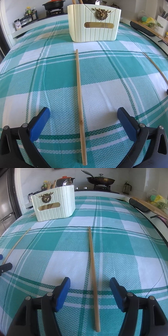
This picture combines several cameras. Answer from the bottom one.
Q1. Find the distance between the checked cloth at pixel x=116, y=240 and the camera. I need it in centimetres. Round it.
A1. The checked cloth at pixel x=116, y=240 sits about 18 cm away.

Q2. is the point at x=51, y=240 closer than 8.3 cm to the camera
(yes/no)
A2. no

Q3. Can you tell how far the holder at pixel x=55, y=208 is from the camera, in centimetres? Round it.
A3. 24 cm.

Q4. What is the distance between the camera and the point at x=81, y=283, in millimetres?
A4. The point at x=81, y=283 sits about 119 mm away.

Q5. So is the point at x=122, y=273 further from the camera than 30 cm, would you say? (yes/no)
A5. no

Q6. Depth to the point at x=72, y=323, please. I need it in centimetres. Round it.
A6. The point at x=72, y=323 sits about 8 cm away.

